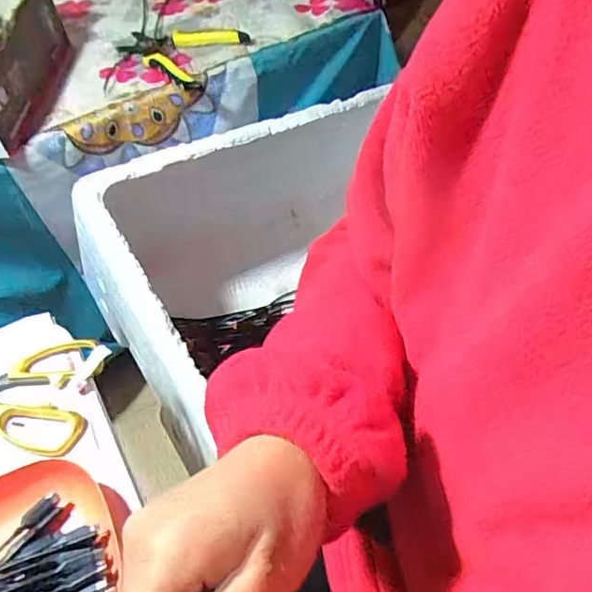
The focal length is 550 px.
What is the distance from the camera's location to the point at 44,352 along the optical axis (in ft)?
1.53

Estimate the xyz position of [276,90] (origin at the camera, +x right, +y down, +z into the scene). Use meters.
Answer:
(-0.025, -0.267, 0.748)

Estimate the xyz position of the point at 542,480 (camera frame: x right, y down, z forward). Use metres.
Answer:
(0.101, 0.075, 0.219)

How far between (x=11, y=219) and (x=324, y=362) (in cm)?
56.6

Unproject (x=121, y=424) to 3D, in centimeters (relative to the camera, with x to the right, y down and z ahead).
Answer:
(-31.4, 23.4, 98.9)

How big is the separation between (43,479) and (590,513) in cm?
34.6

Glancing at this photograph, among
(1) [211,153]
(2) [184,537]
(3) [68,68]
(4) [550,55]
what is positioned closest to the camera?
(2) [184,537]

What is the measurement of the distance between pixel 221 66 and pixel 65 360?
1.409 feet

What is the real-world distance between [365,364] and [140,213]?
18.55 inches

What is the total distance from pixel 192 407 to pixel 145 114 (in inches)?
14.06

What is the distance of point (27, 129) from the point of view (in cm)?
63.3

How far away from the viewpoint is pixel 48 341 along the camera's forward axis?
0.48 metres

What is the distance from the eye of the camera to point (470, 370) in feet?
0.80

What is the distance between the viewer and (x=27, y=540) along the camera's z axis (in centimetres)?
36.9

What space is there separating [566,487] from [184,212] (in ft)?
1.97

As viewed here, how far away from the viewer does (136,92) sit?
0.68 meters

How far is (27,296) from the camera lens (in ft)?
2.54

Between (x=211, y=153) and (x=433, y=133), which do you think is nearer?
(x=433, y=133)

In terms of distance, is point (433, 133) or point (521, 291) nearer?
point (521, 291)

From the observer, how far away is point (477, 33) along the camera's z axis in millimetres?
232

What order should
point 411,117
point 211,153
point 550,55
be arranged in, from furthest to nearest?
1. point 211,153
2. point 411,117
3. point 550,55

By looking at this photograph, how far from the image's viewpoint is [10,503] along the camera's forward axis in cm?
37.8

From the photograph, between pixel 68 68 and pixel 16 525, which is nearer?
pixel 16 525
